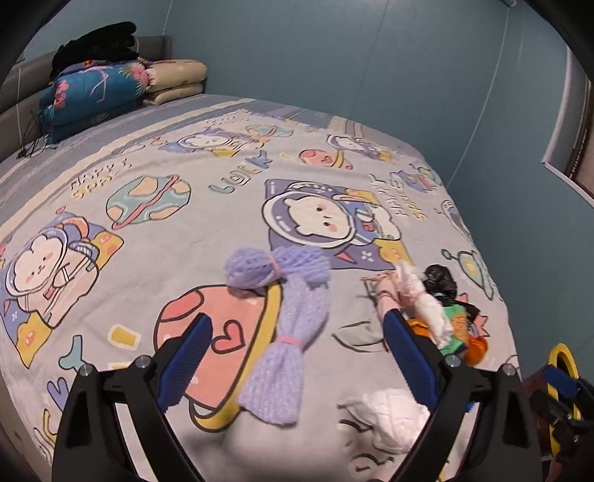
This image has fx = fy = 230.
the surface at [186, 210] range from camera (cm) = 34.5
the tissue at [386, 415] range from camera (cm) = 15.1
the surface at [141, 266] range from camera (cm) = 24.4
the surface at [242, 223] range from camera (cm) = 35.1
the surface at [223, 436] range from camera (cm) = 13.7
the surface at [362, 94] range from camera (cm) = 121.8
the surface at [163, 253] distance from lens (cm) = 27.1
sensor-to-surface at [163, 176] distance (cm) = 40.5
